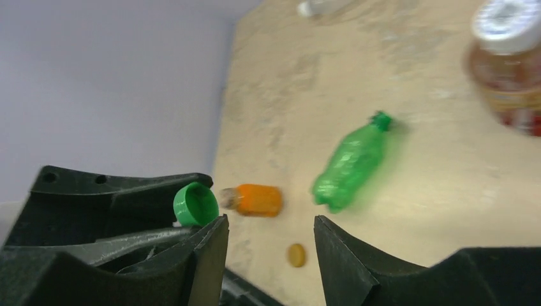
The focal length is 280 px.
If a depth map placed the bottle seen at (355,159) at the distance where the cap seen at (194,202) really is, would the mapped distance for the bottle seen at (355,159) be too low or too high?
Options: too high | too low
too low
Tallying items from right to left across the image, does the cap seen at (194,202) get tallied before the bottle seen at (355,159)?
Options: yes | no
no
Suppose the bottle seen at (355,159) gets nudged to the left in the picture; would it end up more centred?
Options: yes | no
yes
